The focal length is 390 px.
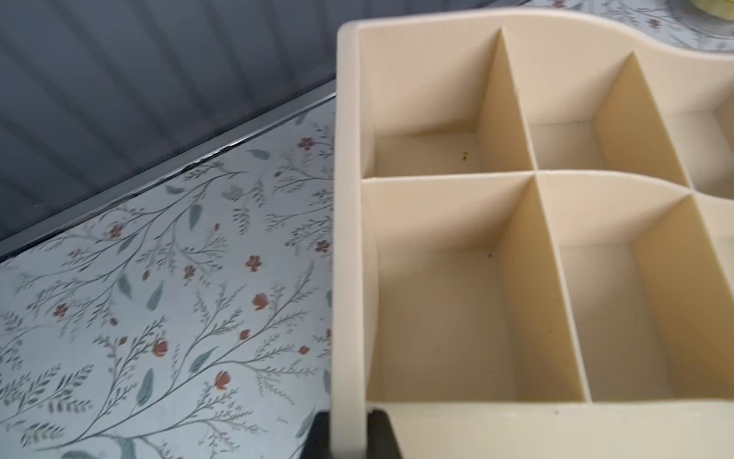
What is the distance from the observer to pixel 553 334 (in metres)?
0.129

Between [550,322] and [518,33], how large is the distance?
0.367ft

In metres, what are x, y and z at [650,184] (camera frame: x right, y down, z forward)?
(0.101, -0.016, 0.145)

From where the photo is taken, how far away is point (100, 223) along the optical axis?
17.26 inches

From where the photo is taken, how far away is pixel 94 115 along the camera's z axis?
40.2 centimetres

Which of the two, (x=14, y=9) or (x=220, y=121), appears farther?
(x=220, y=121)

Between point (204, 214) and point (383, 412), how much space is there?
1.283 feet

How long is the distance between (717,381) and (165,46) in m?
0.457

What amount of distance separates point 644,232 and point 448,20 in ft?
0.381

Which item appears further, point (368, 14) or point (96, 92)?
point (368, 14)

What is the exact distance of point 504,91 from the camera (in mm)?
166

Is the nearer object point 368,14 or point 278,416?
point 278,416

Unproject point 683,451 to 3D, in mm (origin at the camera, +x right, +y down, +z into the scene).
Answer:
(103, 67, 137)

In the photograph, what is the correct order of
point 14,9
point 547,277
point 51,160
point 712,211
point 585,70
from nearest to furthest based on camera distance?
point 547,277
point 712,211
point 585,70
point 14,9
point 51,160

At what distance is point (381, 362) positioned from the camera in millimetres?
155

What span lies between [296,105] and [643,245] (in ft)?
1.348

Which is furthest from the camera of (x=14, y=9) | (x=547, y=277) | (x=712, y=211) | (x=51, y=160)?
(x=51, y=160)

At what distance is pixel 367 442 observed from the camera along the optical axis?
87mm

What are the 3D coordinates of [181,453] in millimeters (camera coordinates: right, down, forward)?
(-163, 182, 345)

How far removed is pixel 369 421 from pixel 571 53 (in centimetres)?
16.8

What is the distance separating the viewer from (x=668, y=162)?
158mm

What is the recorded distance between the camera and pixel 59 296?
409 millimetres

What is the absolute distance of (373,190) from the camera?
0.140 meters
